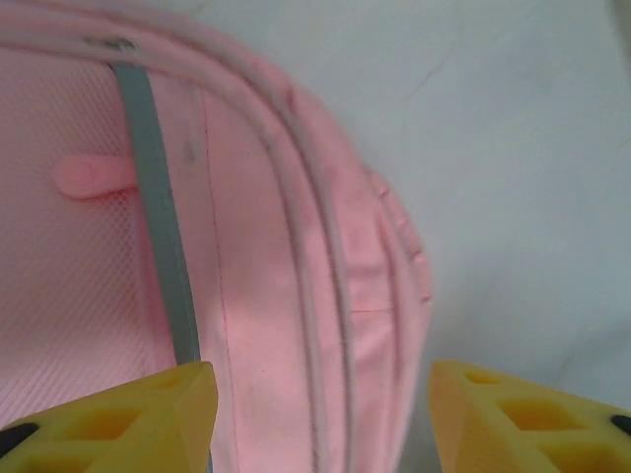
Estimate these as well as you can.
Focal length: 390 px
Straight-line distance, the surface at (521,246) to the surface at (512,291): 4.2 centimetres.
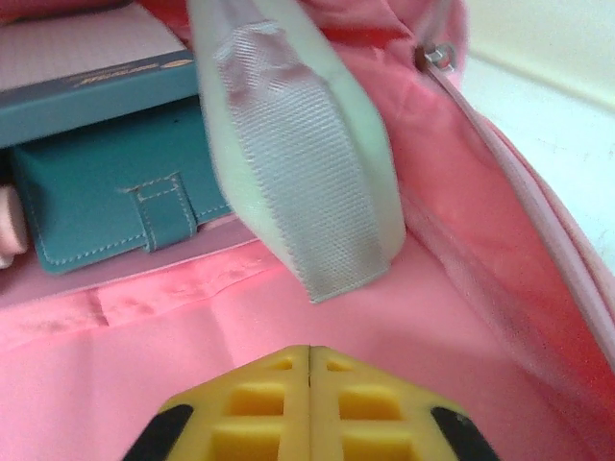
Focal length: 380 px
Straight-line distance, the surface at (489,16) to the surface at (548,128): 12.4 centimetres.
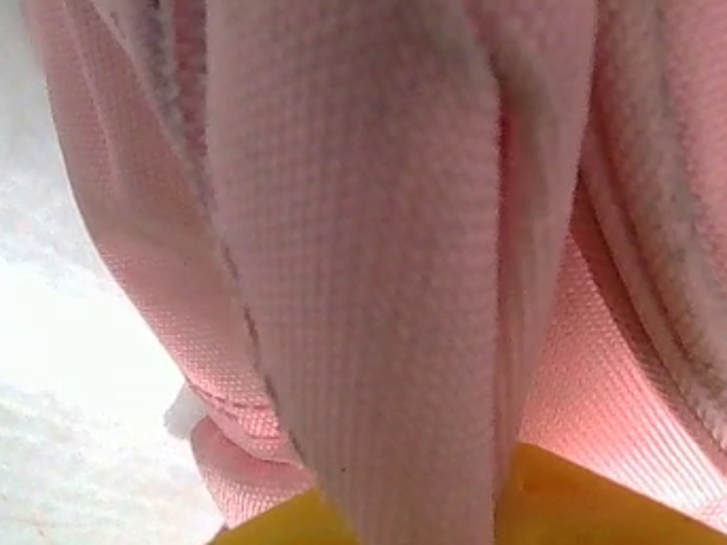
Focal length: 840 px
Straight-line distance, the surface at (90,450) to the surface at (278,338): 10.8 centimetres.
